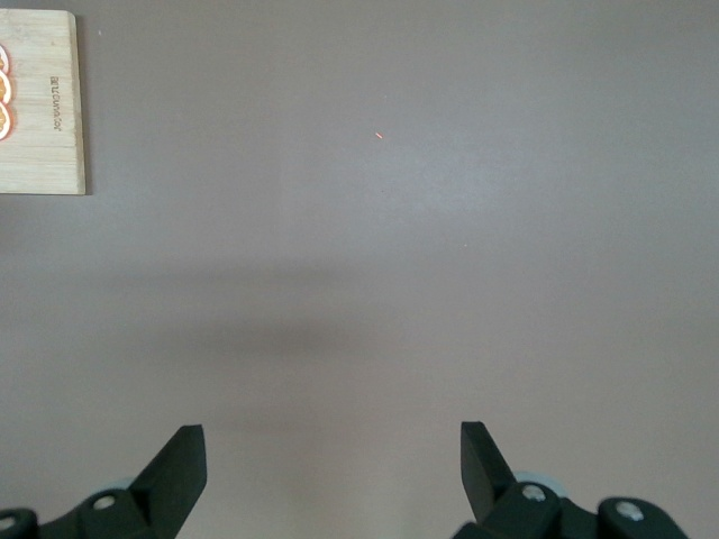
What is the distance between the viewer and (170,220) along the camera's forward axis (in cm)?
61.6

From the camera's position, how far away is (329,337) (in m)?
0.64

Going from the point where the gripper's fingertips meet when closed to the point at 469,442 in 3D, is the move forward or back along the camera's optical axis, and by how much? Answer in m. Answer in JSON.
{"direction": "back", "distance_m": 0.018}

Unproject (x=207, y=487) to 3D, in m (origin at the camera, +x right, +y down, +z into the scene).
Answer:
(-0.239, 0.334, 0.664)

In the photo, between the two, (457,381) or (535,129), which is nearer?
(535,129)

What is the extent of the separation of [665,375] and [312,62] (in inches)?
26.76

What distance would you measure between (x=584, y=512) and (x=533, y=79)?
0.61 m

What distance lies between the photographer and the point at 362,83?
0.59 meters

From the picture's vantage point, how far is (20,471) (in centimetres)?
66.5

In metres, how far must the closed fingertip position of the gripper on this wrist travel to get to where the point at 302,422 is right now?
0.52

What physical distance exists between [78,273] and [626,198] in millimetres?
792

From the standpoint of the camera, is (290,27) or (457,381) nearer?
(290,27)

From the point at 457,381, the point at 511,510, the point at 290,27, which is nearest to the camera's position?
the point at 511,510

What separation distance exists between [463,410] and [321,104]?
1.592ft

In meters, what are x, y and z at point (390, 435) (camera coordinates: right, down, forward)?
(0.042, 0.247, 0.653)

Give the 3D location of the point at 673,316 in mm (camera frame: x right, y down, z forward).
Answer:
(453, 65, 627)

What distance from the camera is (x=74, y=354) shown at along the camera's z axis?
0.64 meters

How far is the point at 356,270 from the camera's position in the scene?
0.62m

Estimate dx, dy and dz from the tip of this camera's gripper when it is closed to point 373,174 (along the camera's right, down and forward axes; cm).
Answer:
(2.6, -19.4, 44.2)

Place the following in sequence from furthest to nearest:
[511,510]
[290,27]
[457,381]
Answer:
[457,381]
[290,27]
[511,510]

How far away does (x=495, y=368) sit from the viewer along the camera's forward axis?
63.9 centimetres

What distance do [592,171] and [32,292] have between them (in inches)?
32.42

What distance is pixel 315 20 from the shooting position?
22.89 inches

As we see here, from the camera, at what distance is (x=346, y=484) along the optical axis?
26.14 inches

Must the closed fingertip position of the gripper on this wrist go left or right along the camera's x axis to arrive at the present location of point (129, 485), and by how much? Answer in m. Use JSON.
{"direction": "left", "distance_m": 0.052}

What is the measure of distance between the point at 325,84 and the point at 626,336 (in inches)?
22.10

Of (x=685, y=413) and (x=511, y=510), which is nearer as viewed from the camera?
(x=511, y=510)
